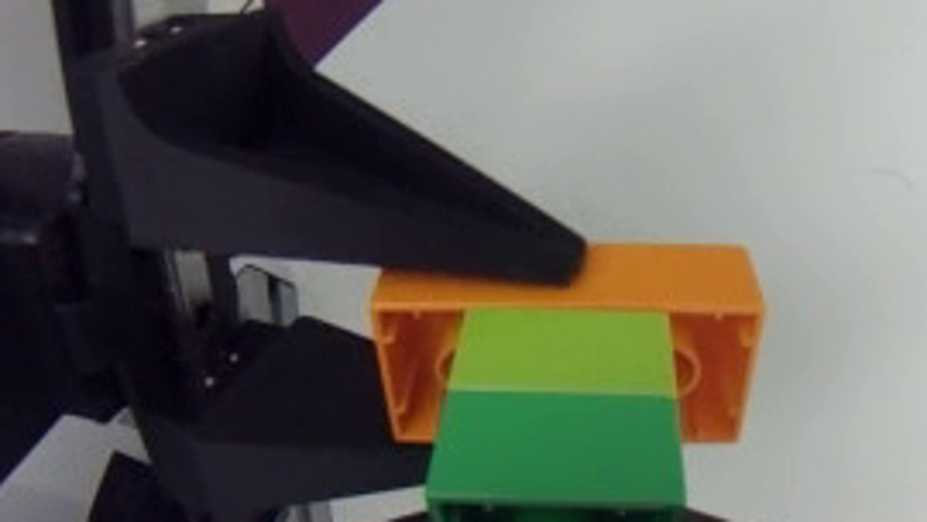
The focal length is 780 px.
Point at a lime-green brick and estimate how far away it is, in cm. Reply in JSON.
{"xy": [533, 348], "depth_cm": 11.8}
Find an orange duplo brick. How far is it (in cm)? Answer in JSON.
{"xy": [691, 279], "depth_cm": 13.2}
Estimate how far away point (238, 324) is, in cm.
17.2
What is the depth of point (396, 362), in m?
0.14
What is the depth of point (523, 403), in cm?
10.9
